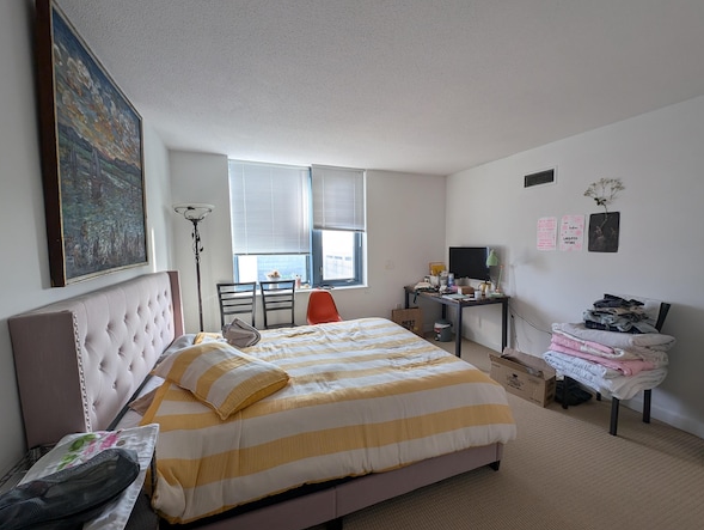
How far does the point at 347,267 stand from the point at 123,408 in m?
3.14

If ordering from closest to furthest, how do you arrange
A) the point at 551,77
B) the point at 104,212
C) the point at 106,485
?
1. the point at 106,485
2. the point at 104,212
3. the point at 551,77

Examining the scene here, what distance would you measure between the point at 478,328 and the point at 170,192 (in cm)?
425

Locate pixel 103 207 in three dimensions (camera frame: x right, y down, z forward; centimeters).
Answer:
(-127, -29, 153)

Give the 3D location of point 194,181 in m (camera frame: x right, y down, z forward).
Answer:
(-1.81, -0.96, 3.43)

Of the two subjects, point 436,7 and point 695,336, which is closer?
point 436,7

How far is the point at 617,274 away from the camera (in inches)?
101

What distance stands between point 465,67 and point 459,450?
7.22 ft

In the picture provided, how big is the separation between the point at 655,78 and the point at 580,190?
3.62 ft

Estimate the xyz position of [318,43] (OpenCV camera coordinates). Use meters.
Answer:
(-0.17, -1.14, 1.53)

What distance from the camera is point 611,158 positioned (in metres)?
2.57

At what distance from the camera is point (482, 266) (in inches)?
151

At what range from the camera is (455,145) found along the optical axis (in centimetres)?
310

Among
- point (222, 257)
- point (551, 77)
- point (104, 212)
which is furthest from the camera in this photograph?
point (222, 257)

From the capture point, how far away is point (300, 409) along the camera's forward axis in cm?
143

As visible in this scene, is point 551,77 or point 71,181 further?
point 551,77

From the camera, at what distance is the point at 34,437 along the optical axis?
102 centimetres

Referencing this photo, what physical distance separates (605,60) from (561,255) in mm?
1842

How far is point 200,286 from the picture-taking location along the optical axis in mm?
3197

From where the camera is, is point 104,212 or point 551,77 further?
point 551,77

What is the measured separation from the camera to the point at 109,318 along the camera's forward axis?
4.66 ft

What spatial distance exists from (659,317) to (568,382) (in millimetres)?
854

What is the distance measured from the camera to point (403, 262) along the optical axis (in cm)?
447
